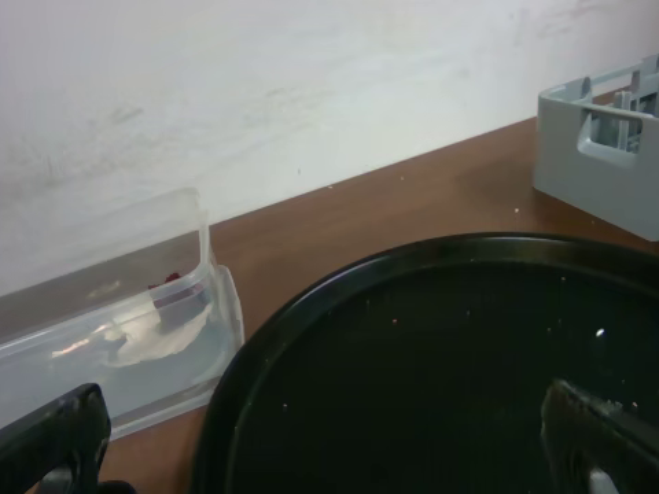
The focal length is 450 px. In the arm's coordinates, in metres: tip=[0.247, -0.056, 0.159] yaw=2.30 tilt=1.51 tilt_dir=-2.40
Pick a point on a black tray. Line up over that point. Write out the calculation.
Black tray: pixel (379, 391)
Spot straight below the gripper: below the image
Offset right in the image: about -0.002 m
Offset up in the image: about 0.153 m
Image right, in the arm's axes = (cos(yaw), sin(yaw)) = (cos(2.30), sin(2.30)) = (-0.666, 0.746)
Image up, in the arm's axes = (-sin(yaw), cos(yaw)) = (-0.746, -0.666)
Move = offset right * image right + offset up * image up = -0.002 * (-0.666, 0.746) + 0.153 * (-0.746, -0.666) = (-0.113, -0.103) m
Target = tip + move = (0.247, -0.056) + (-0.113, -0.103) = (0.134, -0.159) m
Length of the move = sqrt((-0.113)^2 + (-0.103)^2) = 0.153 m
Lined up before moving (within 0.02 m)? 0.153 >= 0.02, so no
